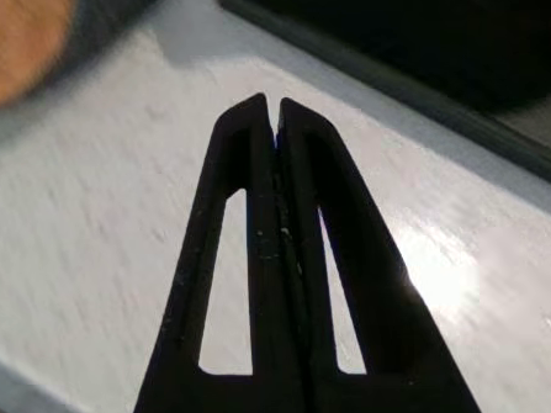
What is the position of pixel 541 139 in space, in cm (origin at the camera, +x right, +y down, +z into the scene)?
(9.9, -2.5, 30.8)

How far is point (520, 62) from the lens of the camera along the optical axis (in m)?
0.319

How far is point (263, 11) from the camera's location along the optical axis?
0.302 m

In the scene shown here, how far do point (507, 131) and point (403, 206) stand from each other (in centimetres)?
4.8

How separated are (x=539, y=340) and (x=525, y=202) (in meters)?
0.050

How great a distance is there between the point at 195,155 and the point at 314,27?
67 mm

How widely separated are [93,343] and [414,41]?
0.548ft

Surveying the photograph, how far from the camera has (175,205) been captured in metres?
0.287

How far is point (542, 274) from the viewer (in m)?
0.292

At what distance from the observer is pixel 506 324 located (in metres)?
0.284

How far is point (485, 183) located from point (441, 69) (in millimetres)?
47

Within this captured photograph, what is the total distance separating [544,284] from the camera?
29.1cm

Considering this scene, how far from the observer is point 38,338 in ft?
0.872

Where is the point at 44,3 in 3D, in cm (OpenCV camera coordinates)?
(-8.3, -7.3, 27.6)

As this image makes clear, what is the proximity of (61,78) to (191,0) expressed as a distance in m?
0.062

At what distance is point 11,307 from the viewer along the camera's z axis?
0.269 m

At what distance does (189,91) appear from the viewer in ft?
0.993

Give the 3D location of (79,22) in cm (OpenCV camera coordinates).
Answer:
(-6.7, -6.3, 26.6)
